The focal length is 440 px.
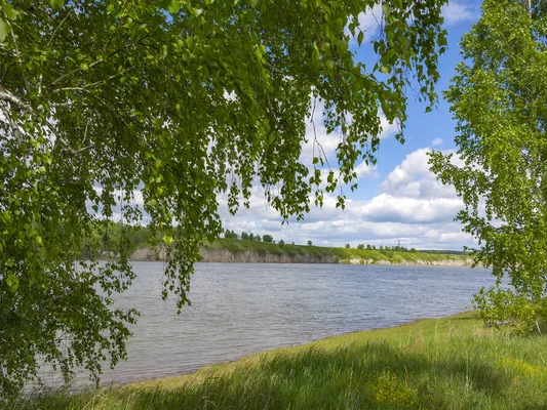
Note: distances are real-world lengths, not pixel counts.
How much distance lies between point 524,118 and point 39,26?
18.9 metres

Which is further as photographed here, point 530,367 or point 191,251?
point 530,367

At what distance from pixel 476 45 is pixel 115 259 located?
62.6 feet

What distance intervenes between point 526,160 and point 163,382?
16.2 meters

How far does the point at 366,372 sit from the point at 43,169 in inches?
251

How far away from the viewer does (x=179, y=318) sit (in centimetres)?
3232

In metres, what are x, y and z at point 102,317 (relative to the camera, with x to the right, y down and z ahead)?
(-3.06, 2.00, 7.92)

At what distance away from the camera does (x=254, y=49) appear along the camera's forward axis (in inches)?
140

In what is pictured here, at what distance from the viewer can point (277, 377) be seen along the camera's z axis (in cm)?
696

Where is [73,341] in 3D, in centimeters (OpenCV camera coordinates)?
(-373, 255, 827)

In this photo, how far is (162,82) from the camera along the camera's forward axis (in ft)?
16.7

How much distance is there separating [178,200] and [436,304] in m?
49.5

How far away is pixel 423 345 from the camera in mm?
10450

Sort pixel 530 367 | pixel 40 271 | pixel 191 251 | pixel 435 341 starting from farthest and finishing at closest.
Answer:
pixel 435 341, pixel 530 367, pixel 191 251, pixel 40 271

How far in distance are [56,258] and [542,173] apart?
1750 centimetres

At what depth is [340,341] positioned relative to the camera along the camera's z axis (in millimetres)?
22903

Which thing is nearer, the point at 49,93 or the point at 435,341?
the point at 49,93

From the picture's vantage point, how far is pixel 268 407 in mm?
5789

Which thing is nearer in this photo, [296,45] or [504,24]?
[296,45]

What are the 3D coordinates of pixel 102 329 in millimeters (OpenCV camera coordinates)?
(-3137, 2281, 8120)

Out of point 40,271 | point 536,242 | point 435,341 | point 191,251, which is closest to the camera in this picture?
point 40,271

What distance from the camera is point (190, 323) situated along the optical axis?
30.4 metres

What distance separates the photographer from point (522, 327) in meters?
15.5
